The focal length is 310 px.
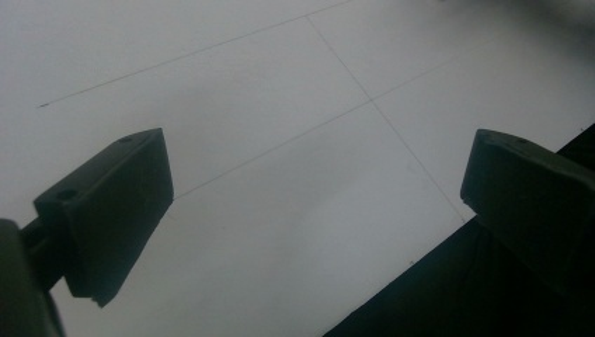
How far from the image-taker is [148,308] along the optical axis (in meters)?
0.15

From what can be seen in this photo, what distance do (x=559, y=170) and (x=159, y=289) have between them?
0.556 ft

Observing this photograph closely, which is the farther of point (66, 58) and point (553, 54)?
point (553, 54)

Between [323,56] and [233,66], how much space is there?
0.07 meters

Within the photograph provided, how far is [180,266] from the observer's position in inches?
6.44

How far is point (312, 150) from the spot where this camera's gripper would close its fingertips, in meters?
0.10

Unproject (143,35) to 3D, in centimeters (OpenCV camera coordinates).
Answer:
(-11.0, -9.5, 21.7)

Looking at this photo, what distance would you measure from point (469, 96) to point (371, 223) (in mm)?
144

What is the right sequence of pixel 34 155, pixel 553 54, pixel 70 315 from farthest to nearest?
pixel 553 54
pixel 34 155
pixel 70 315

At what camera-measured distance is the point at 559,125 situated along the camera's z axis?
25.2 centimetres

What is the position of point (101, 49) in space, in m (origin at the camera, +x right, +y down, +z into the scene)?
(-0.134, -0.081, 0.206)

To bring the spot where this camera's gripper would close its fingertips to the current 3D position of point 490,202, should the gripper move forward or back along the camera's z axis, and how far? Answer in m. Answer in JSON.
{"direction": "back", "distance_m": 0.029}

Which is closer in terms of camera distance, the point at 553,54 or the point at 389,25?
the point at 389,25

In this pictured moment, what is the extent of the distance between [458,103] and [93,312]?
0.28 m

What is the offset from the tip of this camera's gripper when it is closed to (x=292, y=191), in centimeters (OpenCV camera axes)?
(-0.8, 1.9, 8.3)

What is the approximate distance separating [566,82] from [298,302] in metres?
0.30

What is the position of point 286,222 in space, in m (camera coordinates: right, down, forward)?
(-0.006, 0.032, 0.183)

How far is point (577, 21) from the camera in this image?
0.31m

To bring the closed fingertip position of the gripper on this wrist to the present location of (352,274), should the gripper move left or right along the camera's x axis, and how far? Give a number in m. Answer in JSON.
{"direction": "right", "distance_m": 0.028}

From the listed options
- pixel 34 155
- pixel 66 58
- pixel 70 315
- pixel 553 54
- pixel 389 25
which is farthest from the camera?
pixel 553 54

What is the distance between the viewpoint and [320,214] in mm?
188

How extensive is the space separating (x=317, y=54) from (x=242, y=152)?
0.337 feet

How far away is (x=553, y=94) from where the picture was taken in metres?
0.26

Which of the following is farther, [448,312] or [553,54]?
[553,54]

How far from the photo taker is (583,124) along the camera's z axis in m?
0.26

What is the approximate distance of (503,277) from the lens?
0.19 metres

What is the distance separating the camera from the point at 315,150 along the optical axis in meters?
0.20
